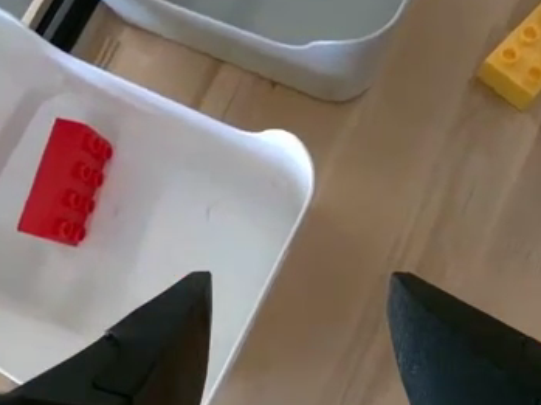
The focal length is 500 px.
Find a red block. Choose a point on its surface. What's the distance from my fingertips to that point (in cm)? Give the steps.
Where the fingertips would meet: pixel (309, 299), depth: about 11.0 cm
Red block: pixel (61, 204), depth: about 26.2 cm
Forward = object depth - fingertip depth = 26.2 - 11.0 = 15.2 cm
Right of the fingertips: about -11.6 cm
Down from the fingertips: about -2.3 cm
Straight-line distance = sqrt(forward^2 + right^2 + down^2) = sqrt(15.2^2 + (-11.6)^2 + (-2.3)^2) = 19.3 cm
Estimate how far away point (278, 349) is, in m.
0.263
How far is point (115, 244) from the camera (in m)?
0.283
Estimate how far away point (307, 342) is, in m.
0.261
